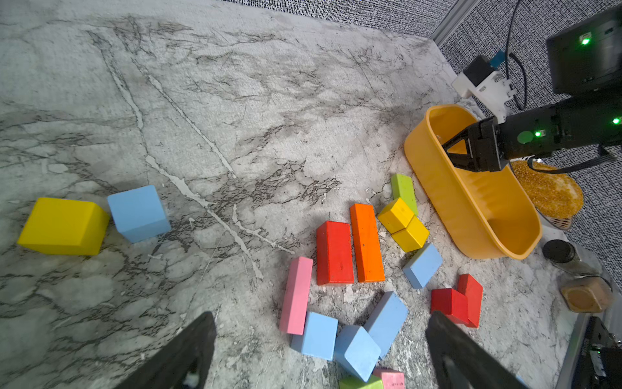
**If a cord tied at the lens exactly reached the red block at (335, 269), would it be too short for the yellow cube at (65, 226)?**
no

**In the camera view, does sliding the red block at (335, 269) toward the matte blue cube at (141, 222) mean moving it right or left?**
left

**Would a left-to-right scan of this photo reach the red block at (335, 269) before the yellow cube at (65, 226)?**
no

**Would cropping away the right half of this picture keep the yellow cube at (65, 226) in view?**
yes

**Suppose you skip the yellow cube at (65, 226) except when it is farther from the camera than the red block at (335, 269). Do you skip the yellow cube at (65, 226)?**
yes

